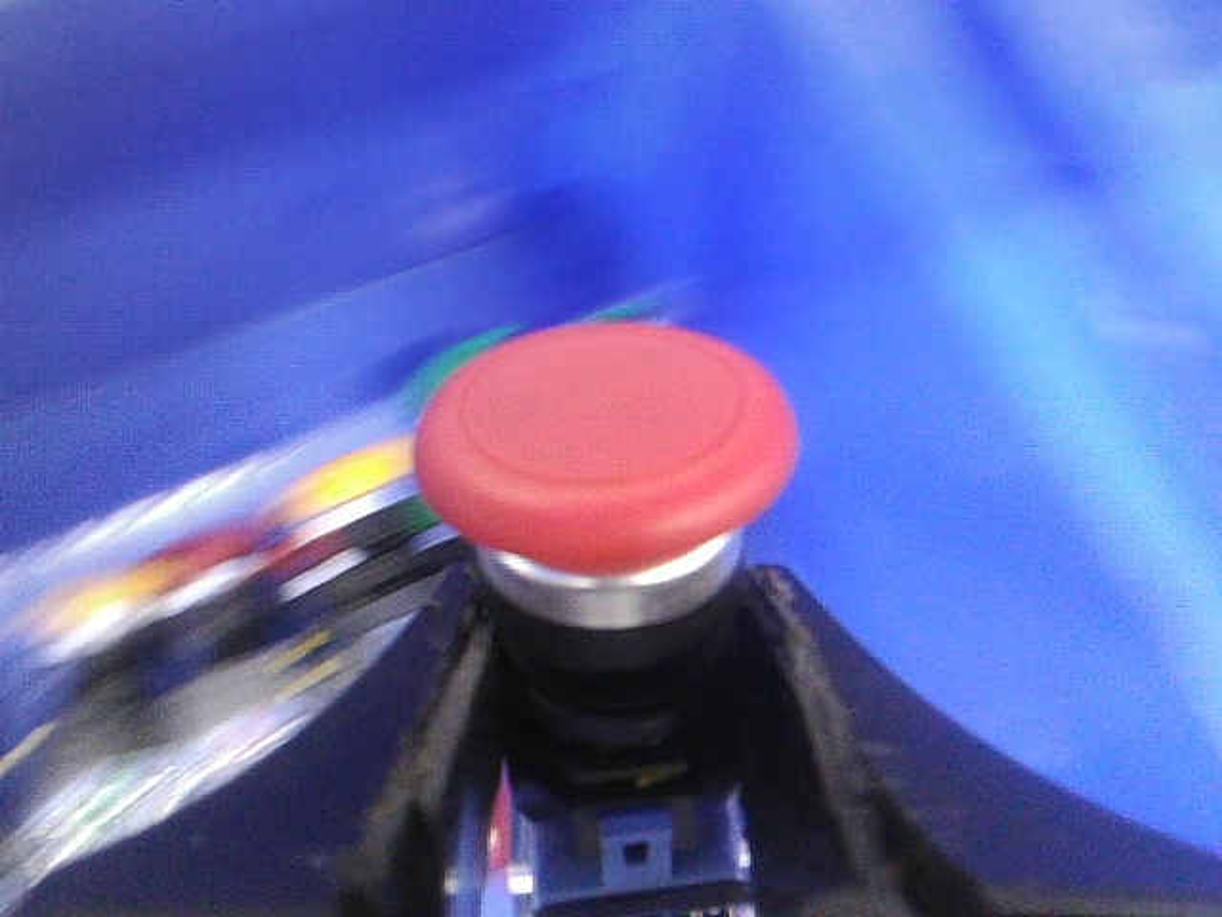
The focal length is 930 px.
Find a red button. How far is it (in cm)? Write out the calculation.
Location: (596, 449)
Edges: (417, 448), (795, 448)
Span in the image = 795 - 417 = 378 px
Physical span ≈ 3.8 cm
Depth = focal length · physical span / span in the image = 930 · 3.8 / 378 = 9.3 cm
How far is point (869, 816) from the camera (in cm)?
7.3
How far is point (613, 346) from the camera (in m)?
0.105
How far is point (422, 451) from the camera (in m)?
0.094
